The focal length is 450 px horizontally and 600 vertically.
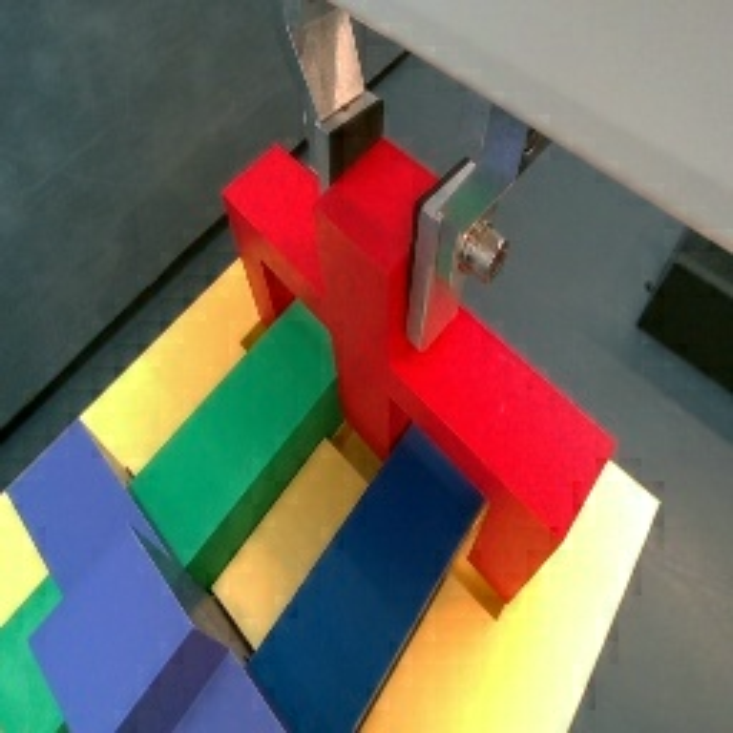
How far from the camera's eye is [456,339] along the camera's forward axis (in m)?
0.15

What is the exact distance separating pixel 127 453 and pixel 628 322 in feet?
1.03

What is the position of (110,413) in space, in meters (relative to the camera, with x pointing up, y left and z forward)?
(-0.017, 0.124, 0.223)

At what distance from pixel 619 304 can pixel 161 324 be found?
1.055ft

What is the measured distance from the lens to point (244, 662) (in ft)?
0.49

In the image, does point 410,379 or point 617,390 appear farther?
point 617,390

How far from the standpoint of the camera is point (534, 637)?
0.18 metres

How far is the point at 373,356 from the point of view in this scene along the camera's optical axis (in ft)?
0.49

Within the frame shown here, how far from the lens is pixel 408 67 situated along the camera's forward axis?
17.12 inches

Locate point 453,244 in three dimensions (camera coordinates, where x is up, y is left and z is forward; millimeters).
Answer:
(23, -23, 108)

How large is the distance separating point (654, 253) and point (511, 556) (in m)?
0.27

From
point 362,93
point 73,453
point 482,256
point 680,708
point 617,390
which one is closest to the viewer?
point 482,256

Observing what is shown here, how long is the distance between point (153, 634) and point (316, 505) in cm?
9.6

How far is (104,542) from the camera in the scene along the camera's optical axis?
0.502ft

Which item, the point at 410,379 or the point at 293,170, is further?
the point at 293,170

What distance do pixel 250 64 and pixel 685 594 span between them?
0.39 m

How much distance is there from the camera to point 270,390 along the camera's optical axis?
0.19m

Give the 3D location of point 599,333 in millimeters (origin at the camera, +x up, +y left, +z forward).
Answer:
(18, -164, 303)

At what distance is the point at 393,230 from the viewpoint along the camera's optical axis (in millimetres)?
123

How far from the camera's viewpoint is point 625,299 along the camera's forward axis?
0.31 meters

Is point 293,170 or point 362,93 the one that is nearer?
point 362,93

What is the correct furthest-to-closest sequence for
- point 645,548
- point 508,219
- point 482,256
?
point 508,219 > point 645,548 > point 482,256

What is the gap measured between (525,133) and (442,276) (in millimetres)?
34
